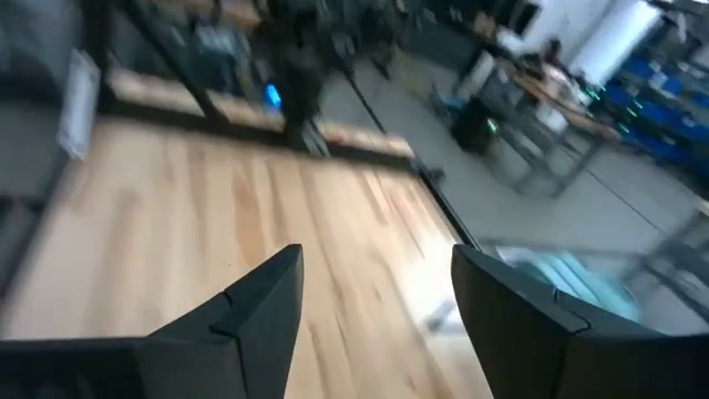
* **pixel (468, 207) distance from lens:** 2.80 meters
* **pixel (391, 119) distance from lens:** 3.66 meters
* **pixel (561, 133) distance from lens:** 3.35 meters
